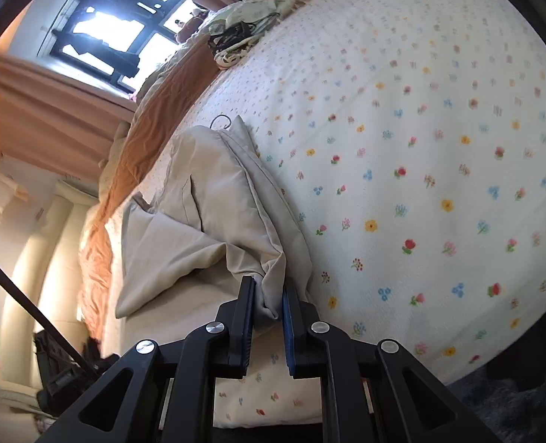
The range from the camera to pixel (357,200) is 14.5 cm.
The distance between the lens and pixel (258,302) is 10.9 cm.
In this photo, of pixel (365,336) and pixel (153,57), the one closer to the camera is pixel (365,336).
